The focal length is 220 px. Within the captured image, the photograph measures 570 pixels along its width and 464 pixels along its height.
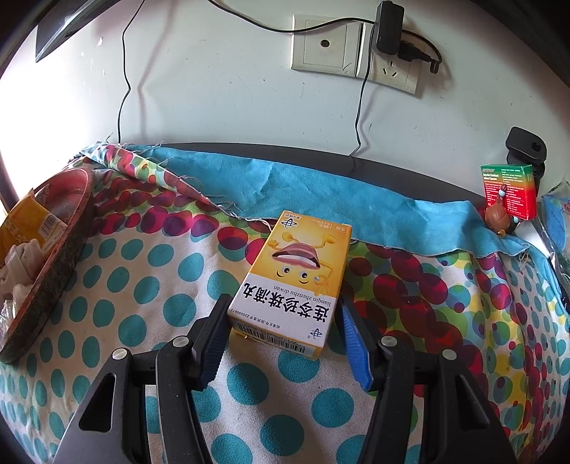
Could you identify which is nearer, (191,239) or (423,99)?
(191,239)

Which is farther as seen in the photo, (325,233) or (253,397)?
(325,233)

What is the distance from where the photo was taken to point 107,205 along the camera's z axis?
0.203 metres

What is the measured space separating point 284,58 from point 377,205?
0.223 meters

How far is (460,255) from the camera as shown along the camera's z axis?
0.155 meters

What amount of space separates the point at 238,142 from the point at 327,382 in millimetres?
328

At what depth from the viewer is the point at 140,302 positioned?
0.131 meters

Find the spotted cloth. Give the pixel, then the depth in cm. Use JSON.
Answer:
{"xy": [142, 286], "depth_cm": 14.0}

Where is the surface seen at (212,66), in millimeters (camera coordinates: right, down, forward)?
(-102, -251, 225)

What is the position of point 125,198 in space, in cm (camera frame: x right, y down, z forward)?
(-18.5, -5.1, 20.4)

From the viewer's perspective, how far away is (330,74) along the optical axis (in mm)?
218

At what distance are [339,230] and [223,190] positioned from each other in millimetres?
133

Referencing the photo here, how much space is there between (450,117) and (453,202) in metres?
0.148

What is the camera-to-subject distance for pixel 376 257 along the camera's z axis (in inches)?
6.59

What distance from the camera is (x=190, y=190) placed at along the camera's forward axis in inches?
7.95

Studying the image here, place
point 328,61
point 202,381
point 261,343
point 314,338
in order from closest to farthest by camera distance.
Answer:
point 202,381 < point 314,338 < point 261,343 < point 328,61

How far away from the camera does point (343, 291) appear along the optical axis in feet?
0.482

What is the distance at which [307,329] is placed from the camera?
9.6cm
